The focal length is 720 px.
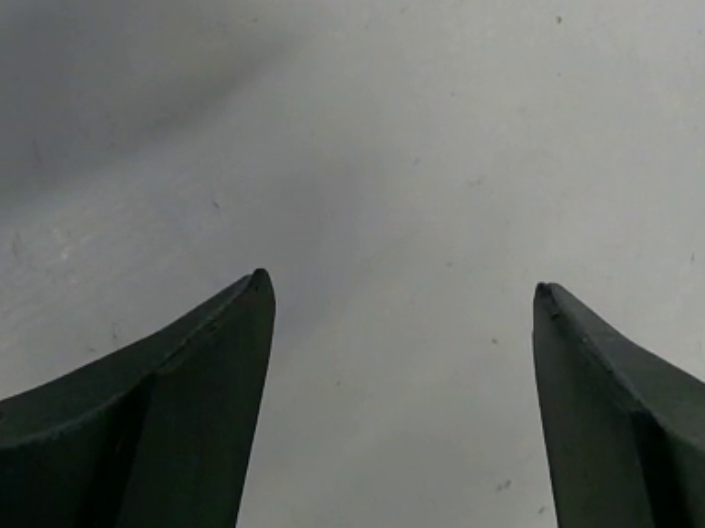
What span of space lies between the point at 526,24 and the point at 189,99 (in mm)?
140

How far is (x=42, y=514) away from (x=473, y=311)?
255 millimetres

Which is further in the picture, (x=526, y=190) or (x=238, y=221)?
(x=526, y=190)

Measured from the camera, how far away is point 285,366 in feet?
0.880

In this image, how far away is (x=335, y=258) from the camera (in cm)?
26.5

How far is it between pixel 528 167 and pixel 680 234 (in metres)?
0.132

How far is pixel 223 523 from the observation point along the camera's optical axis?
0.123 meters

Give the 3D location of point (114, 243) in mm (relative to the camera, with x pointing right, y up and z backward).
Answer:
(-71, 6, -222)

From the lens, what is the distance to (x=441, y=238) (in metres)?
0.288

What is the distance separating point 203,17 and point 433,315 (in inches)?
5.89

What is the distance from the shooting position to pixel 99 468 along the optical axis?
0.257 feet

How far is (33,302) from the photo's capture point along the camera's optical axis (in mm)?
216

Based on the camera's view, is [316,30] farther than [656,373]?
Yes

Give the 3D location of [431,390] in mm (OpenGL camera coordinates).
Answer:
(35, -54, -312)

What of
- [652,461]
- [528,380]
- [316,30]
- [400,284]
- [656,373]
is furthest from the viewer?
[528,380]

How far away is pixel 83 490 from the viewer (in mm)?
75

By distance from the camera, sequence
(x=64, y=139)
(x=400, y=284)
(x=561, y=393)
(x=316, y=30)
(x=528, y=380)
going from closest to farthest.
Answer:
(x=561, y=393), (x=64, y=139), (x=316, y=30), (x=400, y=284), (x=528, y=380)

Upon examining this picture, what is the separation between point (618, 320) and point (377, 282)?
0.527ft

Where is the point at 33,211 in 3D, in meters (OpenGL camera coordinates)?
(-0.088, 0.015, -0.207)

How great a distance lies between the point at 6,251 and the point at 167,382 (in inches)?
5.27

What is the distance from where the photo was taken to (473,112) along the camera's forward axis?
0.276 meters

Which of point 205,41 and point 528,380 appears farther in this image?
point 528,380

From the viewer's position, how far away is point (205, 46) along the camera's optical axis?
21.6 centimetres
